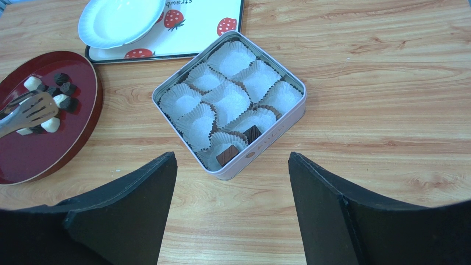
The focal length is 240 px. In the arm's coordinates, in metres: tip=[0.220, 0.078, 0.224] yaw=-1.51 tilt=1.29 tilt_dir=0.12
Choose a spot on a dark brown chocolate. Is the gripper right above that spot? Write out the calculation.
Dark brown chocolate: pixel (249, 133)
Spot straight below the gripper: (264, 200)
Offset right in the picture ≈ -0.014 m
Offset up in the picture ≈ 0.095 m
Picture right, in the arm's axes = (cos(yaw), sin(yaw)) = (cos(-1.51), sin(-1.51)) = (0.061, -0.998)
Picture up, in the arm's axes = (-sin(yaw), cos(yaw)) = (0.998, 0.061)
Move = offset right × picture right + offset up × picture up = -0.014 × (0.061, -0.998) + 0.095 × (0.998, 0.061) = (0.094, 0.020) m
New position = tip + move = (0.220, 0.078) + (0.094, 0.020) = (0.314, 0.098) m
Length of the move = √(0.094² + 0.020²) = 0.096 m
Lined up (within 0.02 m)? 0.096 ≥ 0.02, so no
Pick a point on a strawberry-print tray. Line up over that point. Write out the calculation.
Strawberry-print tray: pixel (195, 20)
Spot straight below the gripper: (264, 200)
Offset right in the picture ≈ -0.123 m
Offset up in the picture ≈ 0.371 m
Picture right, in the arm's axes = (cos(yaw), sin(yaw)) = (cos(-1.51), sin(-1.51)) = (0.061, -0.998)
Picture up, in the arm's axes = (-sin(yaw), cos(yaw)) = (0.998, 0.061)
Move = offset right × picture right + offset up × picture up = -0.123 × (0.061, -0.998) + 0.371 × (0.998, 0.061) = (0.363, 0.145) m
New position = tip + move = (0.220, 0.078) + (0.363, 0.145) = (0.583, 0.223) m
Length of the move = √(0.363² + 0.145²) = 0.391 m
Lined up before moving (within 0.02 m)? 0.391 ≥ 0.02, so no
